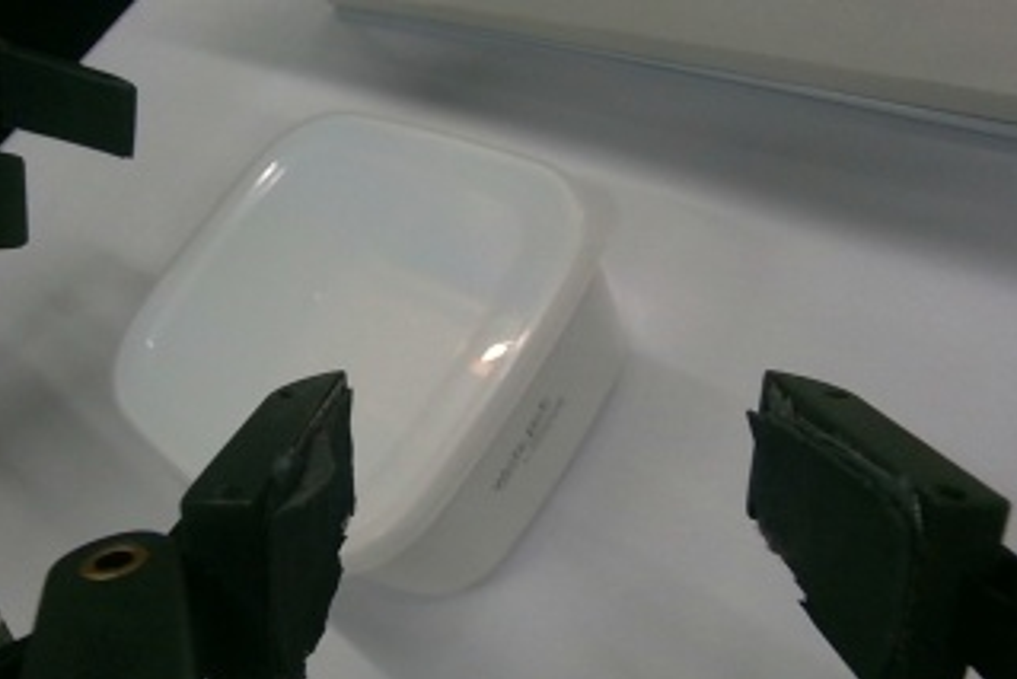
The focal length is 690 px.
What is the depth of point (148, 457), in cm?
27.1
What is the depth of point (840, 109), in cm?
21.6
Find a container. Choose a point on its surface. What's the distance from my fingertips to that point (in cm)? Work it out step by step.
Where the fingertips would meet: at (547, 435), depth ≈ 11.2 cm
Container: at (387, 262), depth ≈ 17.3 cm
Ahead = object depth - fingertip depth = 17.3 - 11.2 = 6.1 cm
Right of the fingertips ≈ -3.5 cm
Down from the fingertips ≈ -3.9 cm
Total distance = √(ahead² + right² + down²) = √(6.1² + (-3.5)² + (-3.9)²) = 8.0 cm
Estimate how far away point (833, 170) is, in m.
0.209
